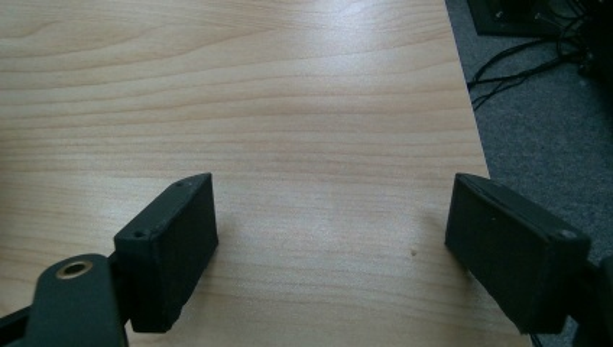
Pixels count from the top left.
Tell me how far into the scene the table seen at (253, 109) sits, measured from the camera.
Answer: 5.1 inches
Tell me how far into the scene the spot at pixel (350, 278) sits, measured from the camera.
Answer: 3.8 inches
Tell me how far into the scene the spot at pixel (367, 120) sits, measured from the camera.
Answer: 5.0 inches
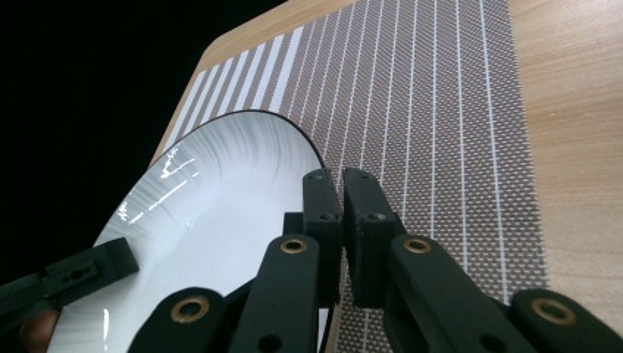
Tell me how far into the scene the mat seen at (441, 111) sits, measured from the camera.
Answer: 6.3 inches
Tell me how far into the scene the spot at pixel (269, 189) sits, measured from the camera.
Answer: 7.2 inches
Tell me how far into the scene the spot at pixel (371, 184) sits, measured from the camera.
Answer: 3.8 inches
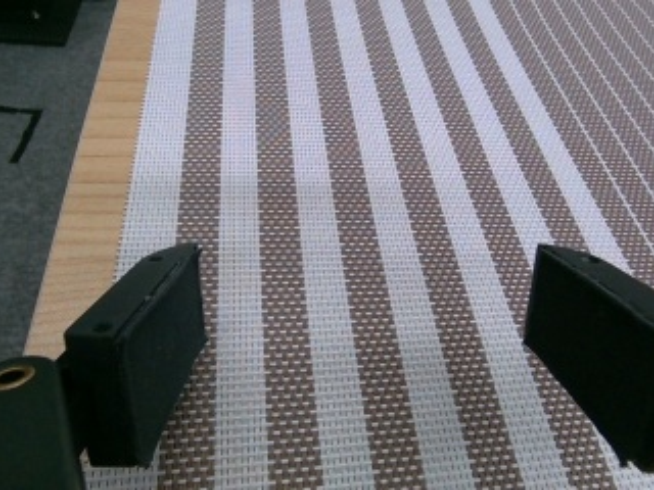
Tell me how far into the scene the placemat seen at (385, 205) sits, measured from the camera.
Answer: 5.4 inches
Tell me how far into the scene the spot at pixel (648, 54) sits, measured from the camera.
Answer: 8.3 inches
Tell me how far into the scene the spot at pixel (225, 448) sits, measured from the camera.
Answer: 3.8 inches
